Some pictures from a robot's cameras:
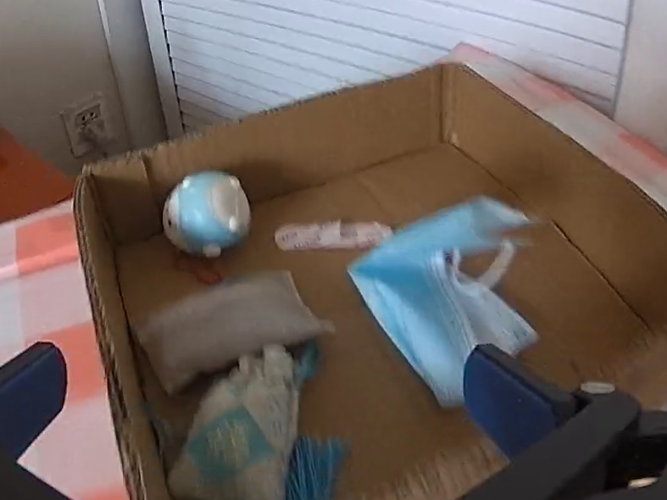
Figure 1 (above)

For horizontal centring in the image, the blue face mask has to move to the left.
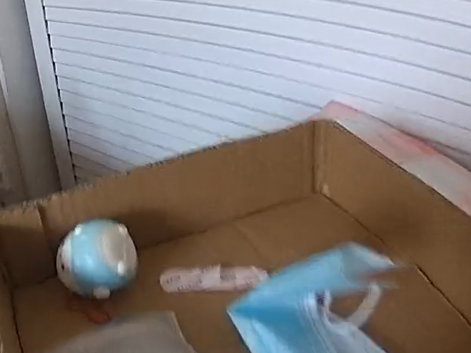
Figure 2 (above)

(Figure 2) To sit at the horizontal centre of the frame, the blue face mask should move left.
